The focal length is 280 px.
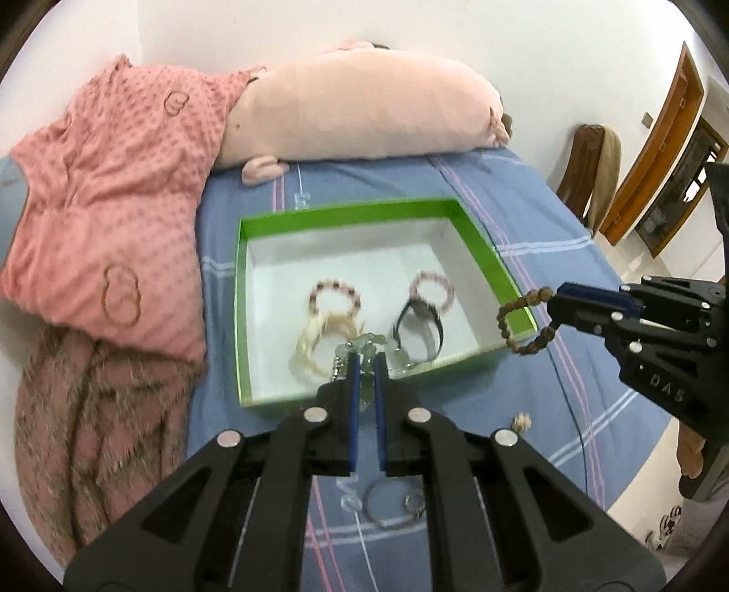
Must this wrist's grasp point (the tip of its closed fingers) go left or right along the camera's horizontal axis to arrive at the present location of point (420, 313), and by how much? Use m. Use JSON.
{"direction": "right", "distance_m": 0.061}

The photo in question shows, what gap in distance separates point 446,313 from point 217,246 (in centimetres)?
30.8

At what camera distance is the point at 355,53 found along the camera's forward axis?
39.9cm

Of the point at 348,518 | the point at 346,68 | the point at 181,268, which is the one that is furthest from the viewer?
the point at 346,68

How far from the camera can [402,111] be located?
421 millimetres

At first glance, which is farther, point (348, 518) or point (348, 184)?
point (348, 184)

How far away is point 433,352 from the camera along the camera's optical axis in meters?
0.29

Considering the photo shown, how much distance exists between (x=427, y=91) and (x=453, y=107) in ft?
0.20

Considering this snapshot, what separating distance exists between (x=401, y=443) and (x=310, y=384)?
207 millimetres

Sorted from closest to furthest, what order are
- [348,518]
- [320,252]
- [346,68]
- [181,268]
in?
[348,518], [181,268], [320,252], [346,68]

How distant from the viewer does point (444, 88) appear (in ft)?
1.38

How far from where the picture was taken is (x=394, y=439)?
0.07m

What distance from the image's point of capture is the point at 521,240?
423 millimetres

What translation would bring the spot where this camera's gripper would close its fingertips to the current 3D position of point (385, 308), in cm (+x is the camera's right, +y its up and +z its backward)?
(2.5, 1.4, -18.7)

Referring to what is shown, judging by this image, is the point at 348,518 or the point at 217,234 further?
the point at 217,234

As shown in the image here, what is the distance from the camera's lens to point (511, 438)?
0.200ft

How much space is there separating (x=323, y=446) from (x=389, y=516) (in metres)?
0.21

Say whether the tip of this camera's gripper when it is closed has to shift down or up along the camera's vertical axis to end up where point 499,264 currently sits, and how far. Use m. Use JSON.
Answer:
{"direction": "up", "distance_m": 0.063}

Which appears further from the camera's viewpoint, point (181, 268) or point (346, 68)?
point (346, 68)

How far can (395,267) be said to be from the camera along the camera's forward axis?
0.35 metres

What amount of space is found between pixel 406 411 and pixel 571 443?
32.3 centimetres

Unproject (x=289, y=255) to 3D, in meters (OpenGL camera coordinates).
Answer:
(-0.093, 0.044, -0.339)

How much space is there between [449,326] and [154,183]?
41.2 cm

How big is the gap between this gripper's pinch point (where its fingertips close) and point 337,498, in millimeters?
170

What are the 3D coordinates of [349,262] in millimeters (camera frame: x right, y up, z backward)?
(-19, 35, -351)

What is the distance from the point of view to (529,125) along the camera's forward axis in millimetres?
761

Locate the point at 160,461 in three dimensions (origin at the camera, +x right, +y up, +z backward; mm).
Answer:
(-190, -159, -171)
